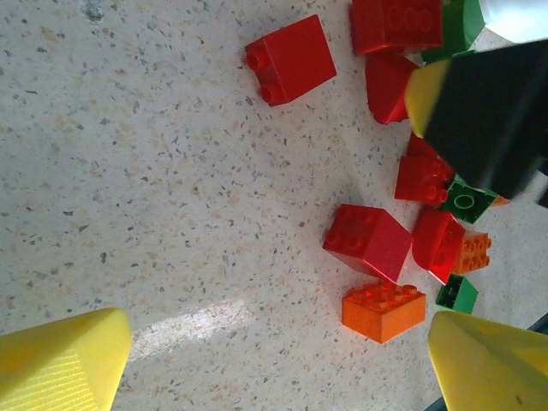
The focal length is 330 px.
distance camera the lone red brick seen at (291,61)
(in cm) Answer in a sentence.
Answer:
I'd estimate 15.8cm.
Between the red cube seen at (366,242) and the orange brick seen at (383,312), what's the distance? (in cm) Tell me briefly.
Answer:
Around 4.8cm, point to point.
what's the real distance the small green brick seen at (456,293) to the spot at pixel (195,92)
(in cm) Answer in a sentence.
Answer:
I get 27.3cm.
Which is nearer in depth, the small green brick seen at (456,293) or the orange brick seen at (383,312)? Answer in a sentence.
Answer:
The orange brick is nearer.
The red cube seen at (366,242) and the spot at pixel (448,117): which of them is farther from the lens? Tell me briefly.
Answer:
The red cube seen at (366,242), I'd say.
